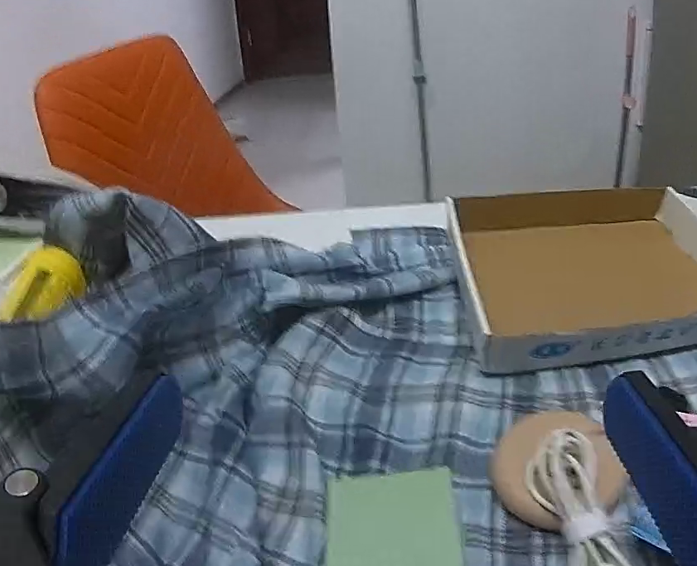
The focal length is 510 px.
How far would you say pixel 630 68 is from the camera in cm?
98.9

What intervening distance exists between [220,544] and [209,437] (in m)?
0.073

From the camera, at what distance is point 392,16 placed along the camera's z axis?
128.0 cm

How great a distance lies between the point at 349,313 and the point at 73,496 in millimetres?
325

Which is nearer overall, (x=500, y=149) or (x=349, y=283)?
(x=349, y=283)

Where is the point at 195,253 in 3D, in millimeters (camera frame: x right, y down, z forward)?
(-110, -19, 355)

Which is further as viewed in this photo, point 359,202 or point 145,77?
point 359,202

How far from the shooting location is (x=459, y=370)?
35.1 cm

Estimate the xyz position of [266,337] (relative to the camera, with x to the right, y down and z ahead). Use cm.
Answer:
(-6.1, 4.1, 37.4)

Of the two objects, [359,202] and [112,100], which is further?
[359,202]

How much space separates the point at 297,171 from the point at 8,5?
162.0 centimetres

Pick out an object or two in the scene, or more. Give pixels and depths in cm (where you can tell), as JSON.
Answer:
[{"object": "green cloth", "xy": [394, 547], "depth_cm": 23.8}, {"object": "mop", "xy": [415, 33], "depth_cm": 130.1}, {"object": "orange chair", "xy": [146, 124], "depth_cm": 86.0}, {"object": "white cable", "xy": [585, 530]}, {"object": "blue plaid shirt", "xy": [312, 373], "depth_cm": 35.2}, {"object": "shallow cardboard box", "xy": [602, 273], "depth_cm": 41.2}]

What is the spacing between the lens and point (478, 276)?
0.428m

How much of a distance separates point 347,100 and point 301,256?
1.153 metres

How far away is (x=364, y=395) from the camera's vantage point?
1.139 ft

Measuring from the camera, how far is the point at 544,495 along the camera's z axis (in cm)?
24.5

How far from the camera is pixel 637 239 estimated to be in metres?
0.446

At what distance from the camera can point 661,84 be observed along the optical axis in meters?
1.159
